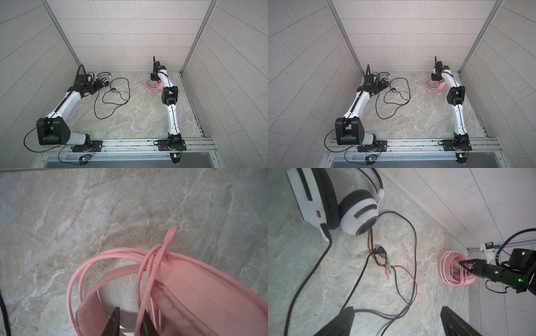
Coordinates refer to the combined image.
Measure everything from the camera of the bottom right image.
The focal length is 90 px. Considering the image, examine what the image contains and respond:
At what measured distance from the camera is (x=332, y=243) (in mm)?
227

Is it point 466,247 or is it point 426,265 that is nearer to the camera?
point 426,265

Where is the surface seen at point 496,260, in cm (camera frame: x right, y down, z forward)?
(41.5, 1.3, 39.2)

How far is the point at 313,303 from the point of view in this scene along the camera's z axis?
0.648 feet

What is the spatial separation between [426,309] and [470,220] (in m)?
0.500

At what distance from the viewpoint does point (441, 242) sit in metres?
0.530

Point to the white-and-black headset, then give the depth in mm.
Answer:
(361, 215), 185 mm

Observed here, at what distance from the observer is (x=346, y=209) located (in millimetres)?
172

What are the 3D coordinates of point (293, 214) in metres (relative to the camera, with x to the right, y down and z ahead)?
(-0.214, -0.084, 0.192)

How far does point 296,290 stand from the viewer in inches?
7.27

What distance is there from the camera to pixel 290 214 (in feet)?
0.623

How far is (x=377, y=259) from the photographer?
11.45 inches

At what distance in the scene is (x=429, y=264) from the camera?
17.51 inches

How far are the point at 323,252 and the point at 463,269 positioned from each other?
61.3cm

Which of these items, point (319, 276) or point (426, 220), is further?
point (426, 220)

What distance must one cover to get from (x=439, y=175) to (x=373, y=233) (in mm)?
310

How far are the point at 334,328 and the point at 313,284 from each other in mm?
192

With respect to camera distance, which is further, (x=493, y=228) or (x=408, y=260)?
(x=493, y=228)
